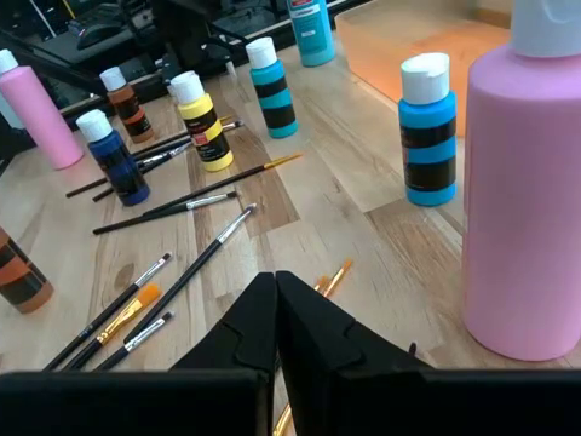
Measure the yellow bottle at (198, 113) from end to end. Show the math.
Physical size ≈ 9.9 cm
Edges: (183, 74), (220, 169)
Size in pixels = √((220 - 183)² + (169 - 74)²) = 102 px
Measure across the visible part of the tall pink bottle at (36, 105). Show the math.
Physical size ≈ 4.6 cm
Edges: (19, 117), (48, 97)
Size in pixels = √((48 - 19)² + (117 - 97)²) = 35 px
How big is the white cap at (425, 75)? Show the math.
Physical size ≈ 3.1 cm
Edges: (425, 53), (425, 103)
Size in pixels = 103 - 53 = 50 px
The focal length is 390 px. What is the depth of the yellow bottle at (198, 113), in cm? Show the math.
Depth = focal length · physical size / size in pixels = 390 · 9.9 / 102 = 37.9 cm
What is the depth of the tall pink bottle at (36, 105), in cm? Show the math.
Depth = focal length · physical size / size in pixels = 390 · 4.6 / 35 = 51.3 cm
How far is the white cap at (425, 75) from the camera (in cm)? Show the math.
Depth = focal length · physical size / size in pixels = 390 · 3.1 / 50 = 24.2 cm
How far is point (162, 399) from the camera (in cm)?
3.4
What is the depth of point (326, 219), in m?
0.306
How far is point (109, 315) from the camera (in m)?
0.298
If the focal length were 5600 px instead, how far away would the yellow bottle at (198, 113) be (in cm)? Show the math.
Depth = focal length · physical size / size in pixels = 5600 · 9.9 / 102 = 543.5 cm
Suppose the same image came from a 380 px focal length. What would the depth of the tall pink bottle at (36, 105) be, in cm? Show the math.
Depth = focal length · physical size / size in pixels = 380 · 4.6 / 35 = 49.9 cm
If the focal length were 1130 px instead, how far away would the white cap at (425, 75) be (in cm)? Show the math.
Depth = focal length · physical size / size in pixels = 1130 · 3.1 / 50 = 70.1 cm
